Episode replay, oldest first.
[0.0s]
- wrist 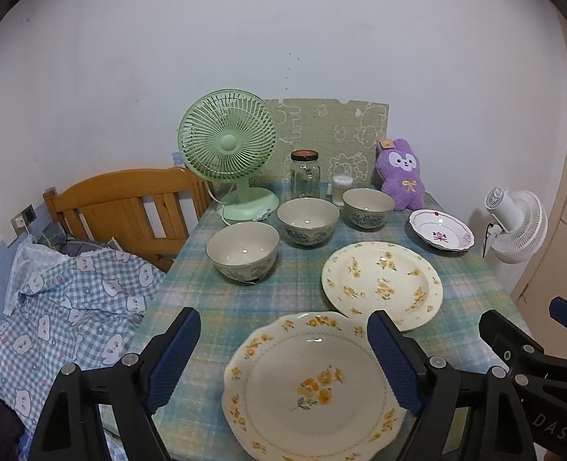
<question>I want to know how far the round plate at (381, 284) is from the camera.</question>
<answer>In this image, the depth of the round plate at (381, 284) is roughly 382 mm.</answer>
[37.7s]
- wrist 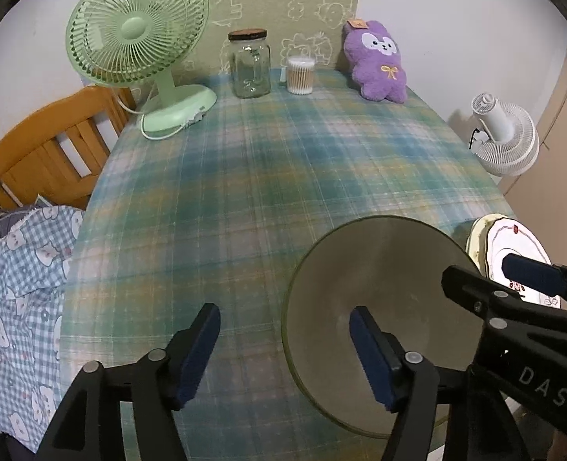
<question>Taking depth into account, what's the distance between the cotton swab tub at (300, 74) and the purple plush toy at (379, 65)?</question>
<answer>The direct distance between the cotton swab tub at (300, 74) and the purple plush toy at (379, 65) works out to 171 mm.</answer>
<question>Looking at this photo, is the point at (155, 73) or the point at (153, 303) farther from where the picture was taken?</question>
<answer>Between the point at (153, 303) and the point at (155, 73), the one that lies farther from the camera is the point at (155, 73).</answer>
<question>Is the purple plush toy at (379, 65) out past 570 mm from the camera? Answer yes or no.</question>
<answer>No</answer>
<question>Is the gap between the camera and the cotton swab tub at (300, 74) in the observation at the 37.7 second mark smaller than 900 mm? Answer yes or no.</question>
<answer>Yes</answer>
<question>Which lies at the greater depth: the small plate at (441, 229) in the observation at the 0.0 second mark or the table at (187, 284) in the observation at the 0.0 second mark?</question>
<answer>Between the small plate at (441, 229) in the observation at the 0.0 second mark and the table at (187, 284) in the observation at the 0.0 second mark, the object deeper in the scene is the small plate.</answer>
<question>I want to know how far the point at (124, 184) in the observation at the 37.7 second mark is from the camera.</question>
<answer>Relative to the camera, the point at (124, 184) in the observation at the 37.7 second mark sits at a depth of 297 mm.</answer>
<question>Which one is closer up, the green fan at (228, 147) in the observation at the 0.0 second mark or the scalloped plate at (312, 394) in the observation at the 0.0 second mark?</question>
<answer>Checking the green fan at (228, 147) in the observation at the 0.0 second mark against the scalloped plate at (312, 394) in the observation at the 0.0 second mark, the one with less depth is the scalloped plate.</answer>
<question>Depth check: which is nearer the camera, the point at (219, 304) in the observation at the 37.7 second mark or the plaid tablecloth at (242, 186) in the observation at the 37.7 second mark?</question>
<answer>Comparing the point at (219, 304) in the observation at the 37.7 second mark with the plaid tablecloth at (242, 186) in the observation at the 37.7 second mark, the nearer to the camera is the point at (219, 304) in the observation at the 37.7 second mark.</answer>
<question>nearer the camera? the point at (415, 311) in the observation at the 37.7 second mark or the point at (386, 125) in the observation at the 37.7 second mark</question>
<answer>Out of the point at (415, 311) in the observation at the 37.7 second mark and the point at (386, 125) in the observation at the 37.7 second mark, closest to the camera is the point at (415, 311) in the observation at the 37.7 second mark.</answer>
